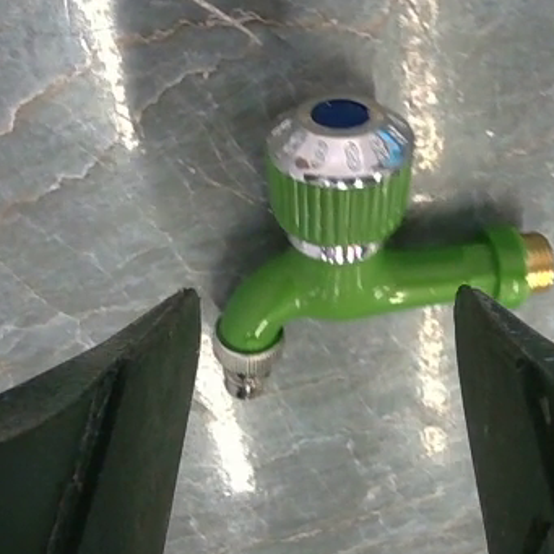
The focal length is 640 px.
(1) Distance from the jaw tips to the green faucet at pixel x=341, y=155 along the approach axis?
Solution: 2.9 cm more.
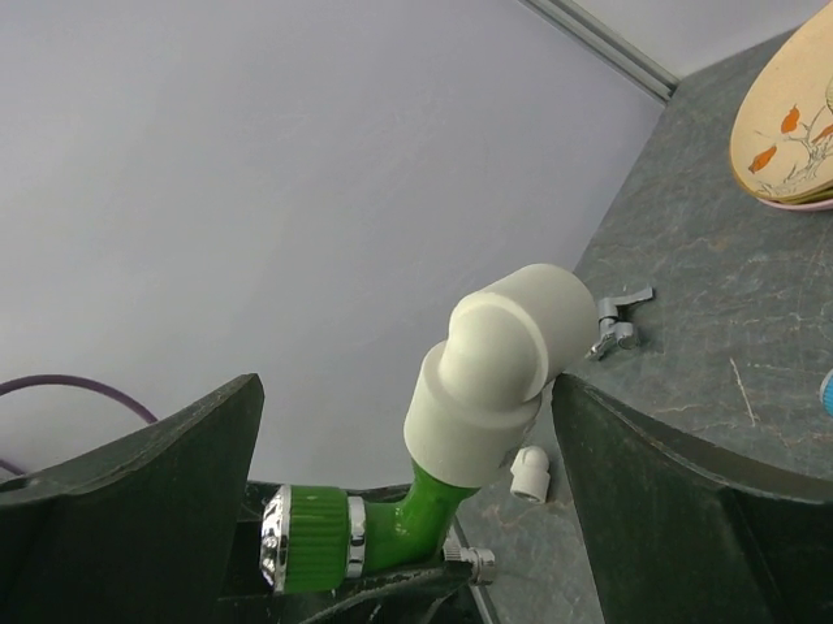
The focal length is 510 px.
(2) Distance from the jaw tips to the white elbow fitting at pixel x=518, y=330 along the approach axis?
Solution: 0.7 cm more.
